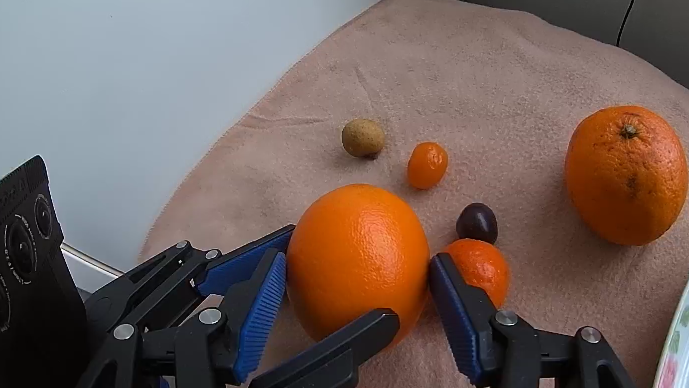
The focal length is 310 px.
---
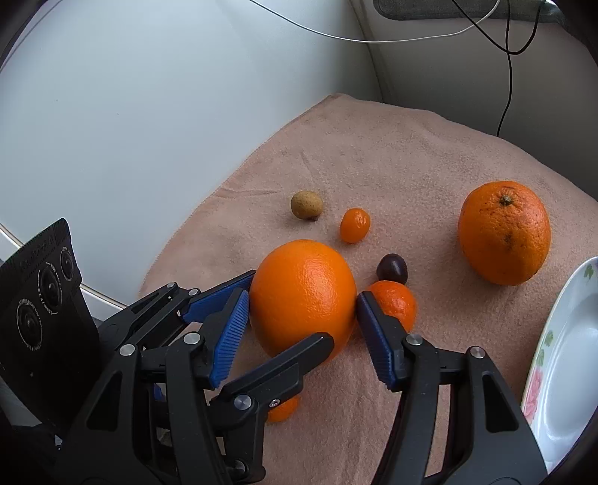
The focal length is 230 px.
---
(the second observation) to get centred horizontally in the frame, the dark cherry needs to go left.
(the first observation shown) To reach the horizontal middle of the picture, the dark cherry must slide left.
